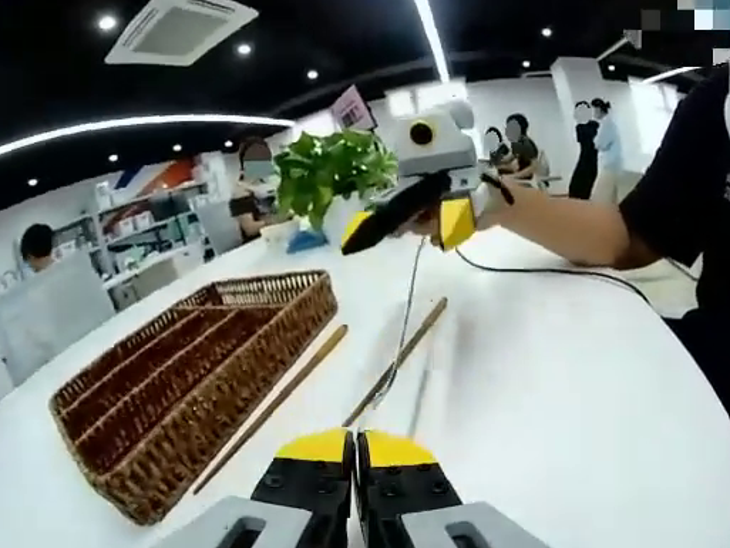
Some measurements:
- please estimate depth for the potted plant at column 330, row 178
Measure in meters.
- Around 0.701 m.
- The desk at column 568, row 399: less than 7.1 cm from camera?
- No.
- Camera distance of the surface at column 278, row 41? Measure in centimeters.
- Around 238.3 cm.
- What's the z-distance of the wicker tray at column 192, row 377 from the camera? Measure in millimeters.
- Around 257 mm.
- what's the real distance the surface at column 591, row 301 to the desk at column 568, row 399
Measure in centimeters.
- Around 15.7 cm.
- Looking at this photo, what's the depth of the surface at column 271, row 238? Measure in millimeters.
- Around 902 mm.
